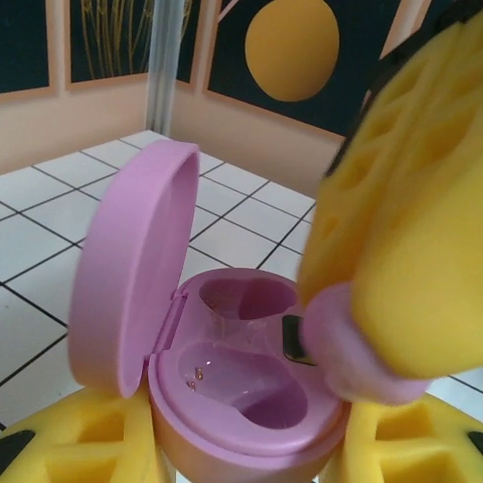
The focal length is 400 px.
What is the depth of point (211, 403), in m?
0.067
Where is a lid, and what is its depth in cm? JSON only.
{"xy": [131, 264], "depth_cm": 5.2}
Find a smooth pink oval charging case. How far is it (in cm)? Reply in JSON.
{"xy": [216, 420], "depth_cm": 6.4}
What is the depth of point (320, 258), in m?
0.069
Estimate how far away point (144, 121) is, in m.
0.871
